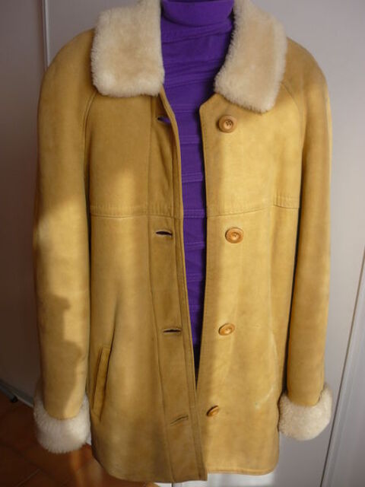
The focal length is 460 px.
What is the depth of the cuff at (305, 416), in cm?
103.8
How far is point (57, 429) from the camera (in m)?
0.964
